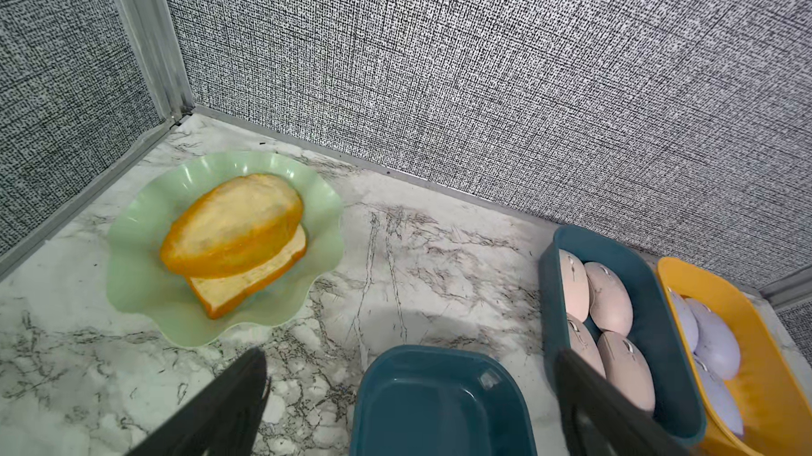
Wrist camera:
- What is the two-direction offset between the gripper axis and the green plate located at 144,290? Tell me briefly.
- You'd move 0.241 metres to the left and 0.116 metres down.
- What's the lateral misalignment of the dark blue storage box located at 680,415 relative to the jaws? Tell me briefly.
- 0.301 metres to the right, more or less.
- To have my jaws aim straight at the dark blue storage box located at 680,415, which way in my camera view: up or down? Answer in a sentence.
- Go down to aim at the dark blue storage box located at 680,415.
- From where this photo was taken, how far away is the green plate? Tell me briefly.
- I'd say 0.281 metres.
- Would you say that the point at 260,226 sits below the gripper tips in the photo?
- No.
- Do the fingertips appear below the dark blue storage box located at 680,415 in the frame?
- No.
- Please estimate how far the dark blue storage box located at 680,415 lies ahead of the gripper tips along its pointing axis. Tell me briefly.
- The dark blue storage box located at 680,415: 0.126 metres.
